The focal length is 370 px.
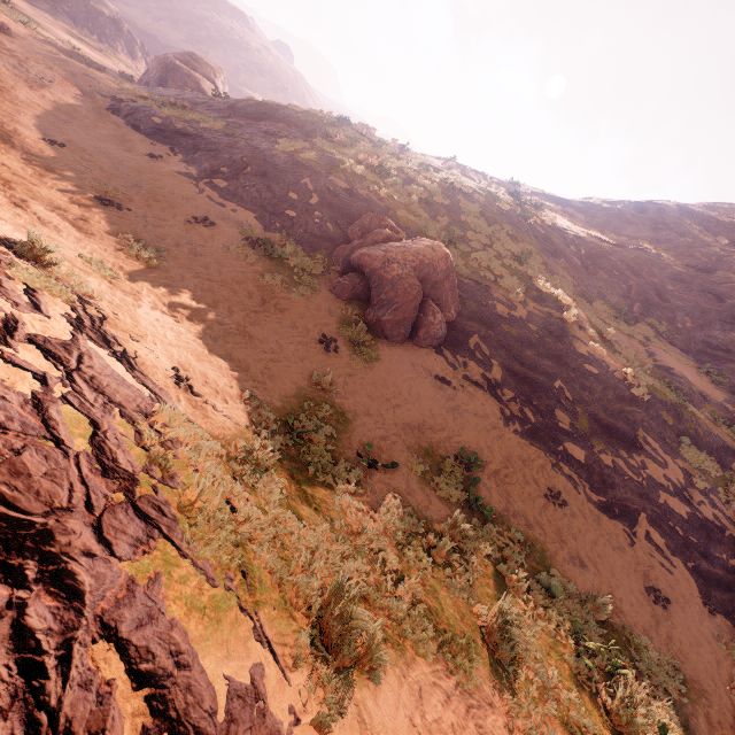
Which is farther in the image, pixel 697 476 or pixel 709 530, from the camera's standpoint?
pixel 697 476

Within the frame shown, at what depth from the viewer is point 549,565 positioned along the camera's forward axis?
7.17m

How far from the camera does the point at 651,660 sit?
6.54 metres

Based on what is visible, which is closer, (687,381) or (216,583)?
(216,583)

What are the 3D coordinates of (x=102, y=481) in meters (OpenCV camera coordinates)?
(-1.89, 0.82, 2.63)

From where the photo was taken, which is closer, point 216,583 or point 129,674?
point 129,674

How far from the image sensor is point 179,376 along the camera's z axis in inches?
204

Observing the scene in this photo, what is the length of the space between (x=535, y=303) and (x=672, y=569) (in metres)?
9.35

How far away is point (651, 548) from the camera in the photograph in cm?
934

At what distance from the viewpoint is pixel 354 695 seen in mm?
3072

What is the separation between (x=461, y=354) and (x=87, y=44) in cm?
4990

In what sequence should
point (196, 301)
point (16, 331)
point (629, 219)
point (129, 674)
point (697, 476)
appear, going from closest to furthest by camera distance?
point (129, 674)
point (16, 331)
point (196, 301)
point (697, 476)
point (629, 219)

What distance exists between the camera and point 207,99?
75.2 ft

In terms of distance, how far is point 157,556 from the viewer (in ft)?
8.41

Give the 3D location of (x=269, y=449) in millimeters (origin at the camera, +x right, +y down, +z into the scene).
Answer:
(-1271, 1063, 4758)

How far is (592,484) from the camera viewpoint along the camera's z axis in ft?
33.3

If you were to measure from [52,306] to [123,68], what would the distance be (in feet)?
156

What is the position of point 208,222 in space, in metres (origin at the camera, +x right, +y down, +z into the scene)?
(-5.10, -4.65, 11.77)

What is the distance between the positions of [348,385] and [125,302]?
182 inches

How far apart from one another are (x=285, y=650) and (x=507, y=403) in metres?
9.49

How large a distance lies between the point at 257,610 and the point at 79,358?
2961 mm

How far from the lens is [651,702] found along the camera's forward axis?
222 inches

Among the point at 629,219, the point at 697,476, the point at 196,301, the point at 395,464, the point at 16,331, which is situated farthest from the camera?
the point at 629,219
